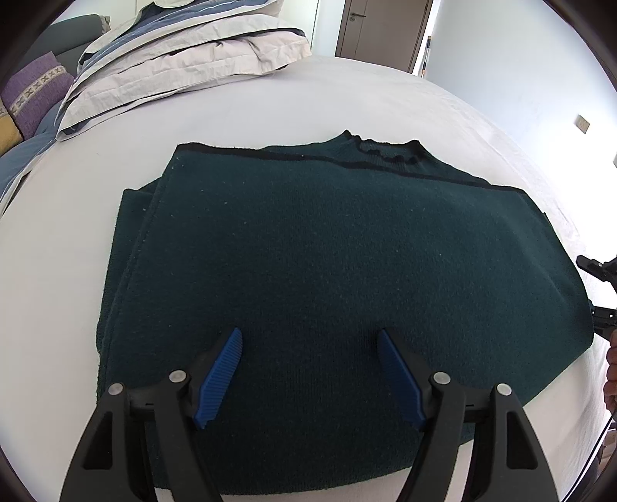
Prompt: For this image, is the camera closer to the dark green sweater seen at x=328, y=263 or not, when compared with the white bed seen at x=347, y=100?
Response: yes

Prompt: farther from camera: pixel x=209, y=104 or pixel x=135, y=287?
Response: Farther: pixel x=209, y=104

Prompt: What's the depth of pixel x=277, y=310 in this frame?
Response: Somewhere near 138 millimetres.

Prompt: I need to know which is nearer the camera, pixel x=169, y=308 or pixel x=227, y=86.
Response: Pixel x=169, y=308 is closest.

